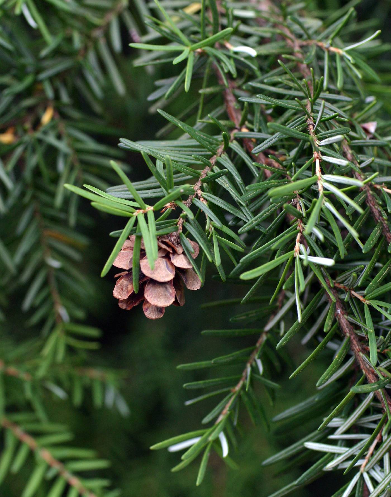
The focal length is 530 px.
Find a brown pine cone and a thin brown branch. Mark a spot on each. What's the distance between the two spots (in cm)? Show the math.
Brown pine cone: at (155, 278), depth ≈ 10.9 cm
Thin brown branch: at (249, 363), depth ≈ 14.4 cm
Offset across the image ≈ 3.4 cm
Depth offset = 14.4 - 10.9 = 3.5 cm
Straight-line distance = sqrt(offset across the image^2 + depth offset^2) = sqrt(3.4^2 + 3.5^2) = 4.9 cm
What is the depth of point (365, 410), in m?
0.129
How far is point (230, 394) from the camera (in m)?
0.145
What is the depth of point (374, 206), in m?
0.126
